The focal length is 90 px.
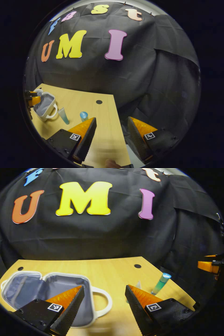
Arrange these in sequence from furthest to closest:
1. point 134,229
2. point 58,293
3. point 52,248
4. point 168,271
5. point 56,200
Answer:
point 168,271 → point 134,229 → point 52,248 → point 56,200 → point 58,293

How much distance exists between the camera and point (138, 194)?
44.7cm

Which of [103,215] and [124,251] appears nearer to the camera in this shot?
[103,215]

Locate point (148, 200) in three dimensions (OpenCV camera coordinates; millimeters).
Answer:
(287, -435, 477)

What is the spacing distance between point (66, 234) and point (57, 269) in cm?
24.1

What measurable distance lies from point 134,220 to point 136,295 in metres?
0.542

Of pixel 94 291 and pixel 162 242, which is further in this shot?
pixel 162 242

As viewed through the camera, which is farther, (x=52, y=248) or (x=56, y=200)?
(x=52, y=248)

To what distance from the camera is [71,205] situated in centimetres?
37.0

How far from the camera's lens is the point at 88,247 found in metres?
0.516

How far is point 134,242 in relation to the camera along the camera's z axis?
1.970 ft

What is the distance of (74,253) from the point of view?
50.0 centimetres

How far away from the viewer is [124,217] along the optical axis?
499mm

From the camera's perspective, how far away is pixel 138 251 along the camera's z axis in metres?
0.649

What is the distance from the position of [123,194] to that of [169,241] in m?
0.614

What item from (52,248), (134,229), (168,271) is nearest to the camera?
(52,248)

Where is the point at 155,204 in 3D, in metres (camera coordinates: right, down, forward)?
(0.353, -0.428, 0.500)

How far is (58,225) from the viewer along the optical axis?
39.2 centimetres

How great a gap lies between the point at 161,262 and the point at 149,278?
1.530 feet

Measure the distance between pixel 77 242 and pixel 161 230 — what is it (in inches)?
26.39

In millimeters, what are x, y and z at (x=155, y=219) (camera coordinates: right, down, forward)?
(354, -293, 558)

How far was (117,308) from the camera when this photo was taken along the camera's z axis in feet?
0.830

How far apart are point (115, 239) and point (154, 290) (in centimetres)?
41.6
